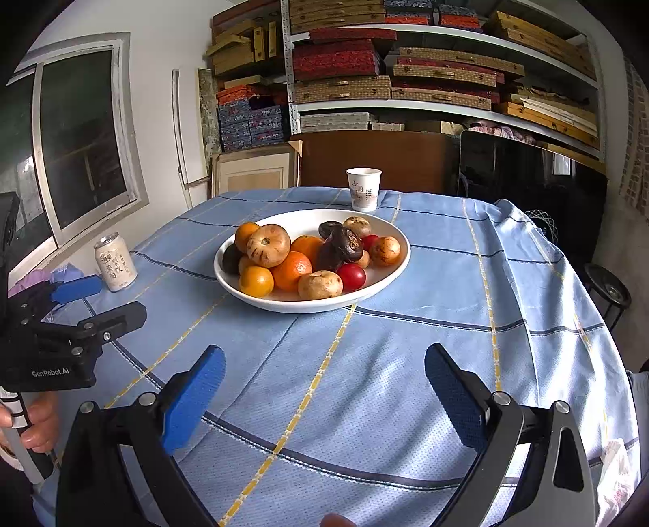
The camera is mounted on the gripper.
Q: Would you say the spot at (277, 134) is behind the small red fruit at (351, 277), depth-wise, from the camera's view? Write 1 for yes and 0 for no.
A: 1
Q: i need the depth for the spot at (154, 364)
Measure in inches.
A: Around 8.2 in
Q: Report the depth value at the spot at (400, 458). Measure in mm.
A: Around 134 mm
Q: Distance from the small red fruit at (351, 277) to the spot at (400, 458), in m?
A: Around 0.184 m
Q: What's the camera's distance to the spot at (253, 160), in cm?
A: Around 136.0 cm
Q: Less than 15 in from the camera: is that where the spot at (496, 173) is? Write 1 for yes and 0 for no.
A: 0
